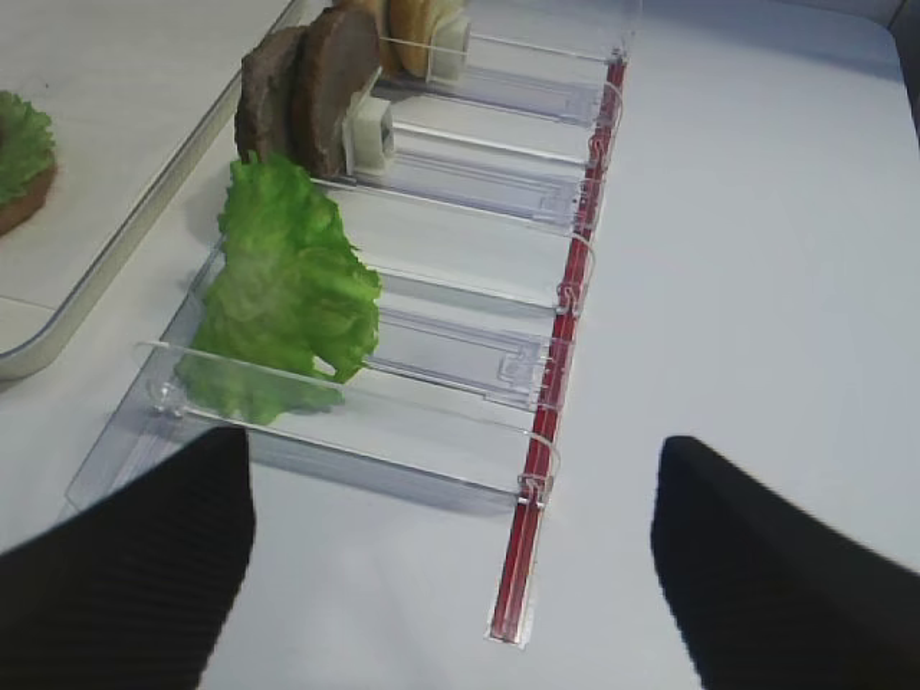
Is the arm lined up on the lettuce at pixel (x=289, y=288), give or take 44 mm? -> No
Must the end effector translate rightward to align with the red strip at pixel (x=555, y=416)? -> Yes
Teleop check — nudging the hand 280 mm forward, would it still be short of the red strip at pixel (x=555, y=416)? -> No
How far forward until the jaws are level with the lettuce at pixel (x=289, y=288)? (Unit: millimetres) Digits only. -> 168
